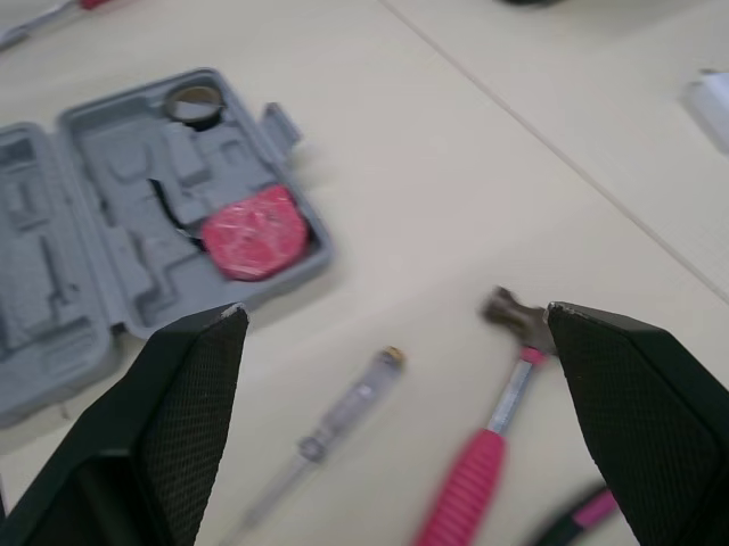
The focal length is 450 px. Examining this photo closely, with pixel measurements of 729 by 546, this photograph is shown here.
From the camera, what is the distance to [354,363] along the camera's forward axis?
0.245 metres

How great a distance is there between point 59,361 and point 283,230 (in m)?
0.134

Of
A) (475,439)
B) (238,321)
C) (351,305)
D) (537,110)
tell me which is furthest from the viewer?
(537,110)

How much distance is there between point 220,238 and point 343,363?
9.9 centimetres

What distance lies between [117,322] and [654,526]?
23.7 centimetres

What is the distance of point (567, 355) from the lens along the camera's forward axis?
0.313 ft

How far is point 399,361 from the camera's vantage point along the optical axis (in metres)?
0.244

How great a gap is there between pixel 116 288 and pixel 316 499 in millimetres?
151

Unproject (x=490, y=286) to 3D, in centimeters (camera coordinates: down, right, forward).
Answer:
(0.6, 7.7, 27.6)

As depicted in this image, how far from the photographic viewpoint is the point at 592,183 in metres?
0.327

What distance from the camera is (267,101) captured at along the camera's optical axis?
0.352m

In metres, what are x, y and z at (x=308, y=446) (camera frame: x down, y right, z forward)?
(0.084, -0.028, 0.218)

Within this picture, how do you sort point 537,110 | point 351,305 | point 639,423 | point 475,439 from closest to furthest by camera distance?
1. point 639,423
2. point 475,439
3. point 351,305
4. point 537,110

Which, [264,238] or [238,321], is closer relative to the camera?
[238,321]

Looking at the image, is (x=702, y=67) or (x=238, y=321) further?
(x=702, y=67)

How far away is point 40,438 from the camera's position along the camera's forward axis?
219 mm

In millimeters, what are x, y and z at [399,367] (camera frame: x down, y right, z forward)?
(50, 18, 244)

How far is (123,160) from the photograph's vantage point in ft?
0.981

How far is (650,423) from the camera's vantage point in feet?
0.220

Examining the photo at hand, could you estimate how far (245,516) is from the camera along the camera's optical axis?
205mm

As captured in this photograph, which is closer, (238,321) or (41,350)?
(238,321)

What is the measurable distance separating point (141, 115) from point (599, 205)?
1.112 ft

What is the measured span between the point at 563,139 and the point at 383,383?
24.9cm
